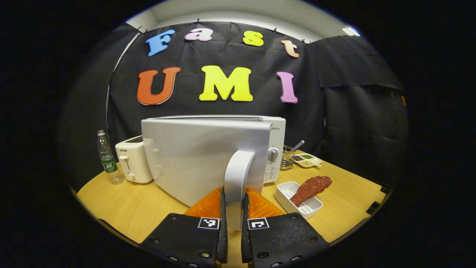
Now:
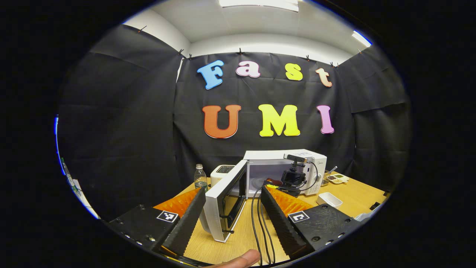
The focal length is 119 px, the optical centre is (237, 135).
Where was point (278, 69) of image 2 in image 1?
[235, 35]
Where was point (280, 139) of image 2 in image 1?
[225, 104]
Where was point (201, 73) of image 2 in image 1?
[148, 42]
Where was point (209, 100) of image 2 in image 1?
[149, 66]
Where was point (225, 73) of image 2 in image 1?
[172, 40]
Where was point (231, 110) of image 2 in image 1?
[169, 72]
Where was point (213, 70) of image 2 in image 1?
[161, 38]
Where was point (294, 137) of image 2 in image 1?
[245, 103]
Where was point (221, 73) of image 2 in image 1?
[168, 40]
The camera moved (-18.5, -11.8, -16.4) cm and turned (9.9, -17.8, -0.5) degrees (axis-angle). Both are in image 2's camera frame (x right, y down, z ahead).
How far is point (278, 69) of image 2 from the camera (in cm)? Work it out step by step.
Match in image 1: (235, 35)
Lens distortion: too large to triangulate
Depth ≈ 93.1 cm
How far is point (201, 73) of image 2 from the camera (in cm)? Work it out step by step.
Match in image 1: (148, 42)
Lens distortion: too large to triangulate
Depth ≈ 94.3 cm
